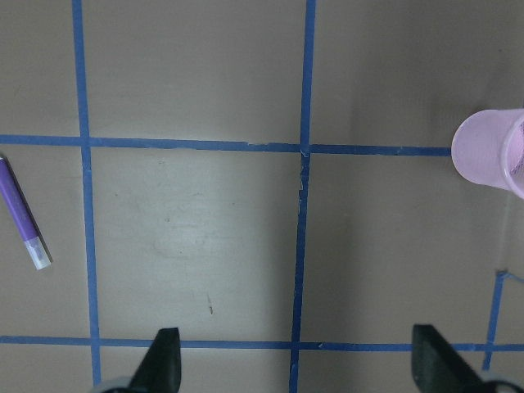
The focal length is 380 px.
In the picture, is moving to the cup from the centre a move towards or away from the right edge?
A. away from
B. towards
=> B
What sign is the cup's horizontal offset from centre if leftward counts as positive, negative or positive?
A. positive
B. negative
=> B
